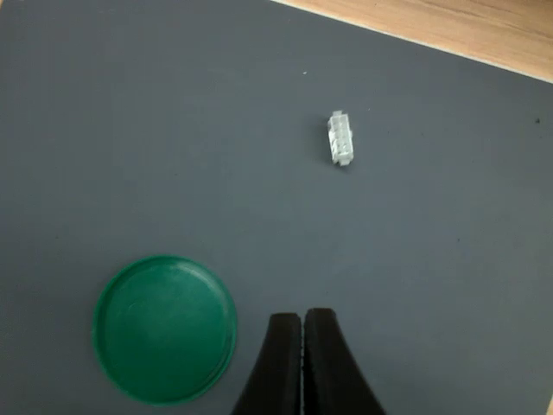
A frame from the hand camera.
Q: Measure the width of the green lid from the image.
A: Width-wise, the green lid comes in at 3.5 in.
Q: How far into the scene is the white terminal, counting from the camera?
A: The z-distance from the camera to the white terminal is 12.1 in.
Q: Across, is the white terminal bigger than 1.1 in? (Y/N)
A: N
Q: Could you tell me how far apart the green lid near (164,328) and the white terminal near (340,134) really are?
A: The actual distance between the green lid near (164,328) and the white terminal near (340,134) is close to 6.3 in.
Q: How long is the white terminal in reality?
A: The length of the white terminal is about 1.3 in.
